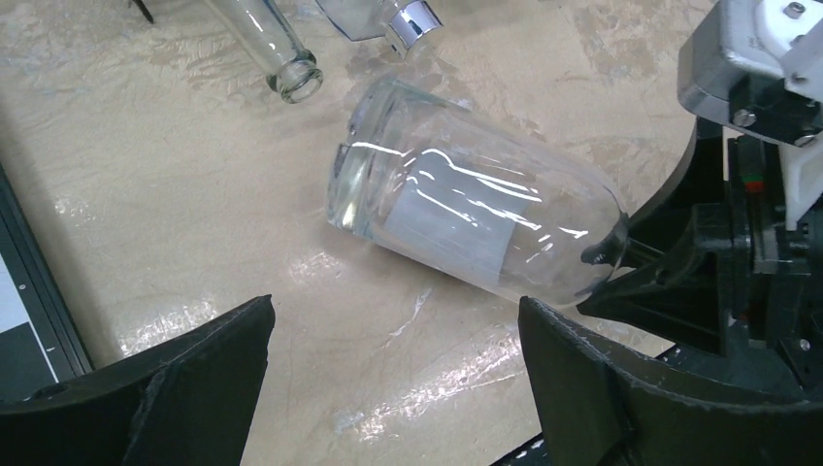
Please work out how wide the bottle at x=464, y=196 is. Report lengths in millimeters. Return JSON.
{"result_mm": 88}
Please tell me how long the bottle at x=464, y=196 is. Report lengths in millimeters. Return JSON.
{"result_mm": 173}
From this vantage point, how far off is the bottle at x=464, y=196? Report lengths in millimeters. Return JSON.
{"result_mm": 228}
